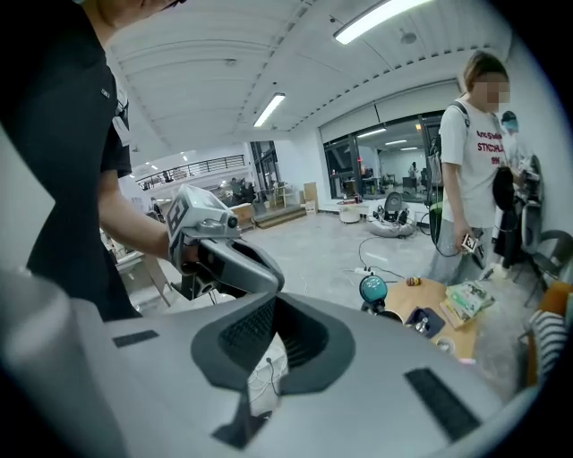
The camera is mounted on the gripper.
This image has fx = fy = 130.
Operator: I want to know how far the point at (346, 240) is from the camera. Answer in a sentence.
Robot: It's roughly 2.12 meters from the lens.
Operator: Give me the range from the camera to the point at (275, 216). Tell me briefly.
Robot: Close to 3.97 meters.
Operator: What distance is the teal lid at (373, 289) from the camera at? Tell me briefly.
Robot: 0.34 meters or so.
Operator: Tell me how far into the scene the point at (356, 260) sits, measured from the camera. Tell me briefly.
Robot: Looks like 1.55 meters.
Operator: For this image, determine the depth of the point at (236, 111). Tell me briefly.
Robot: 2.26 meters from the camera.
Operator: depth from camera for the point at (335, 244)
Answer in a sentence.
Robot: The camera is 2.09 meters from the point at (335, 244).
